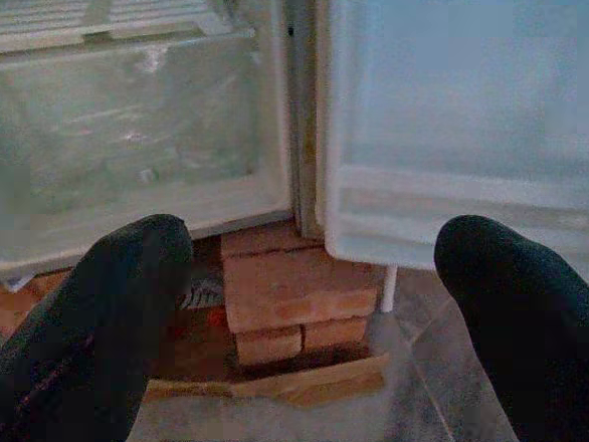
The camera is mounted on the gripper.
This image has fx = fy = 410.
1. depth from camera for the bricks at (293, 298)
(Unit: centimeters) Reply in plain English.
I'd say 54.0cm.
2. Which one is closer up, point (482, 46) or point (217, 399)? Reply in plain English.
Closer: point (482, 46)
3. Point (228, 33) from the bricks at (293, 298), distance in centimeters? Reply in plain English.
I'd say 34.0cm.
